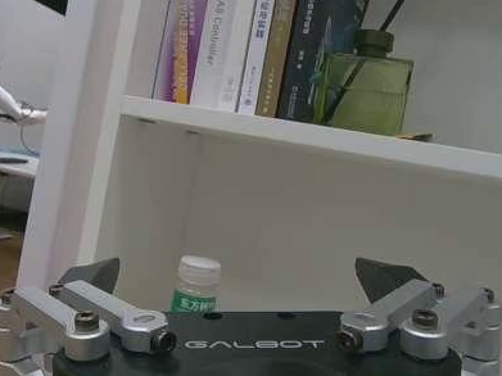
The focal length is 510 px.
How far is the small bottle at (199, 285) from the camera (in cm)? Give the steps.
Real span ≈ 3.8 cm
Opposite edges: (177, 282), (218, 288)
Span in pixels = √((218 - 177)² + (288 - 282)²) = 41 px
Depth = focal length × real span / span in pixels = 510 × 3.8 / 41 = 47.3 cm
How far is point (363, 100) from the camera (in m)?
0.520
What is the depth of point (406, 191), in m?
0.622
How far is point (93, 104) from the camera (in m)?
0.772
